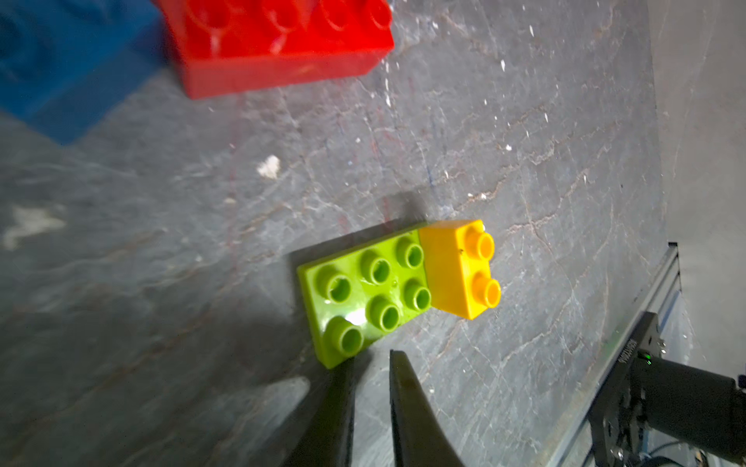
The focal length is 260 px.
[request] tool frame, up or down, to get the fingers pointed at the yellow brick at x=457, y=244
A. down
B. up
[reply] B
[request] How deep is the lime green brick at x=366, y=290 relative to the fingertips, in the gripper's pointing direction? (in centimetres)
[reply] 0.7cm
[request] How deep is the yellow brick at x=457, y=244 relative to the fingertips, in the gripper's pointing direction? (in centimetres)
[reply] 1.6cm
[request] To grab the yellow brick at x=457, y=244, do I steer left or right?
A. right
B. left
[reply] A
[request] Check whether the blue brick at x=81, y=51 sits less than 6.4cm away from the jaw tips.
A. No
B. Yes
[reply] A
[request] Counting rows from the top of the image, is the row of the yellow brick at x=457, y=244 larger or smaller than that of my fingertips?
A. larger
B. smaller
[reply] B
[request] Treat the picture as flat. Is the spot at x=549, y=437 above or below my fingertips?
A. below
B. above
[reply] A
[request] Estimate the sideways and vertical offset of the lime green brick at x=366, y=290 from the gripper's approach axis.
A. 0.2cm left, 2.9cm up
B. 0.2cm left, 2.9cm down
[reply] A
